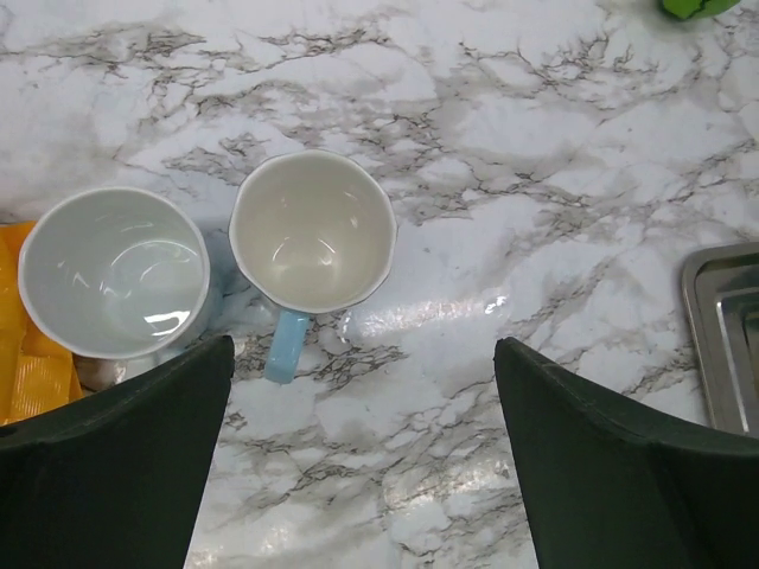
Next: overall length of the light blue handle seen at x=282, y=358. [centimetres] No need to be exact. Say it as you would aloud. Four centimetres
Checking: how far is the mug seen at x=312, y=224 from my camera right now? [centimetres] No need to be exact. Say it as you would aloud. Twenty-seven centimetres
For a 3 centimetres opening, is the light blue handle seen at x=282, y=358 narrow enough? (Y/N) Y
